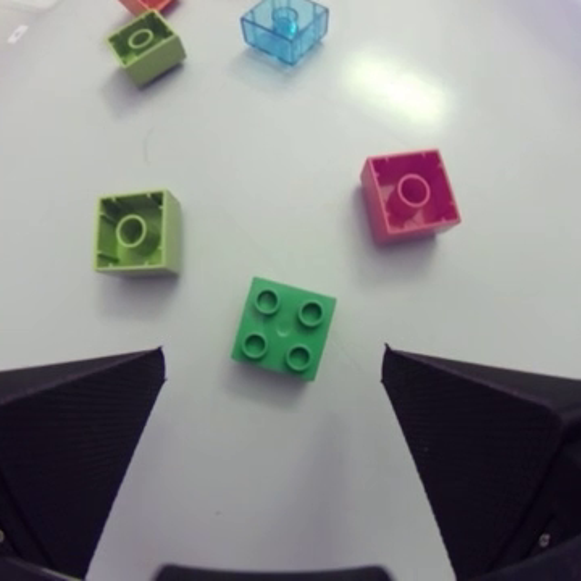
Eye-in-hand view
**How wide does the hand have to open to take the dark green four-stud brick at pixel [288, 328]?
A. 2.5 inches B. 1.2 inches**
B.

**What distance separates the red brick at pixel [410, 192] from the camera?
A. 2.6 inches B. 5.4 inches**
B.

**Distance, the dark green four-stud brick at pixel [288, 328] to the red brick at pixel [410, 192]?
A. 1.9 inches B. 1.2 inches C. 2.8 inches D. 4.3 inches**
C.

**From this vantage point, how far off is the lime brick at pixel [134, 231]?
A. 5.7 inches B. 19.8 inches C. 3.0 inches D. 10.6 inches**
A.

